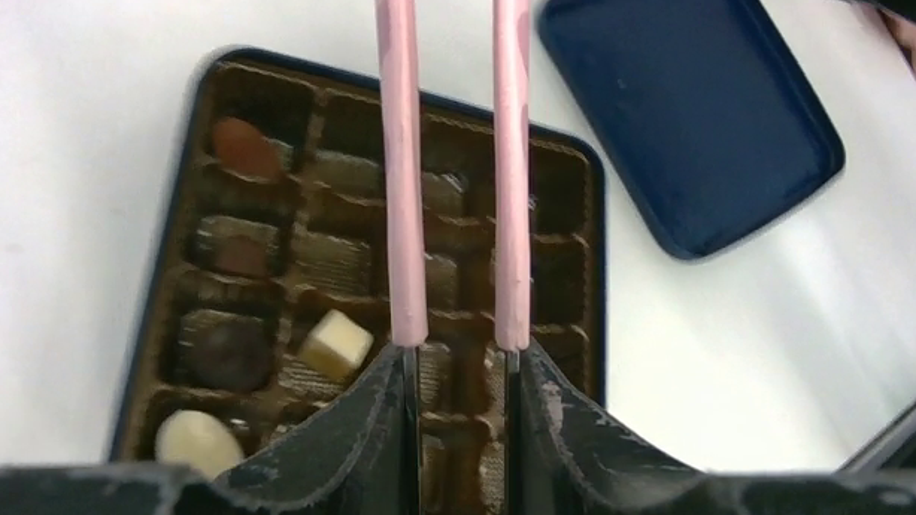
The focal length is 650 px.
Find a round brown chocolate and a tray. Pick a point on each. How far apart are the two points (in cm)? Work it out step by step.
Round brown chocolate: at (231, 354), depth: about 25.3 cm
Tray: at (306, 212), depth: about 26.7 cm
Difference across the image: about 6.2 cm
Depth difference = 26.7 - 25.3 = 1.4 cm
Straight-line distance = sqrt(difference across the image^2 + depth difference^2) = sqrt(6.2^2 + 1.4^2) = 6.4 cm
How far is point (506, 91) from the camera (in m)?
0.111
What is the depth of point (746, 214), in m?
0.409
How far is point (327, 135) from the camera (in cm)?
29.8
